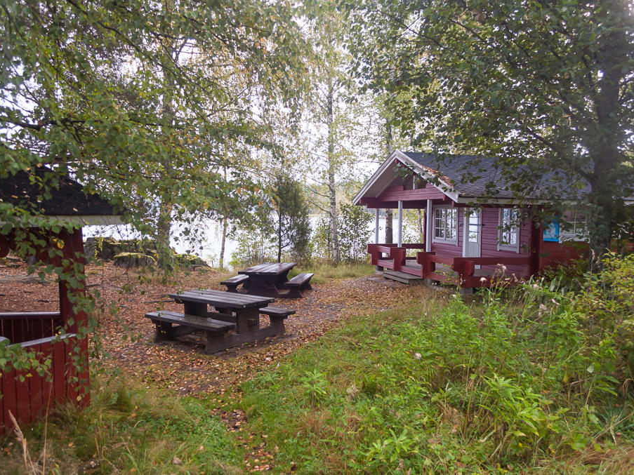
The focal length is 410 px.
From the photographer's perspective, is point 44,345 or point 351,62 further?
point 351,62

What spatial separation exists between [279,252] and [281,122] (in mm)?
4280

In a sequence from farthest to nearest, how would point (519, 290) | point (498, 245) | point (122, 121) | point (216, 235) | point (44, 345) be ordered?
point (216, 235)
point (498, 245)
point (519, 290)
point (44, 345)
point (122, 121)

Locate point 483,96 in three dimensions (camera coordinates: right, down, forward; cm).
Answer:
(233, -198, 584)

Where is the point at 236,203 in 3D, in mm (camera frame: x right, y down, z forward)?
(-618, -260, 3146)

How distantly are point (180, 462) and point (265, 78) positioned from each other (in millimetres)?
3866

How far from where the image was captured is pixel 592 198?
6035 millimetres

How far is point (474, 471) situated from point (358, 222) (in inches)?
555

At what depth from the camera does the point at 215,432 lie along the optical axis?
163 inches

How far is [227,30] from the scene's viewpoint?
4291mm

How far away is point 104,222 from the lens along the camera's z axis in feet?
11.6

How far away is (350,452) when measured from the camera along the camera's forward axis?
3.27 metres

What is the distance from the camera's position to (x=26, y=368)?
90.4 inches

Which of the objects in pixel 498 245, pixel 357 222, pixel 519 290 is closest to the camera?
pixel 519 290

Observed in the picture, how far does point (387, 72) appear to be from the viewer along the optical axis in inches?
274

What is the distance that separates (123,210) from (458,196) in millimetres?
8292

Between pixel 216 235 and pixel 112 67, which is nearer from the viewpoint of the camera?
pixel 112 67

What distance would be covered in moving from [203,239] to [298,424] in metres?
2.03

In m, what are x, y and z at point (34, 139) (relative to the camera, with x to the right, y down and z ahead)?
(-2.14, -0.74, 3.05)

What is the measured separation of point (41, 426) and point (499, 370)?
4132 millimetres

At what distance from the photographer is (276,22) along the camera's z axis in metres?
4.41

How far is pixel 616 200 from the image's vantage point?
19.6 feet
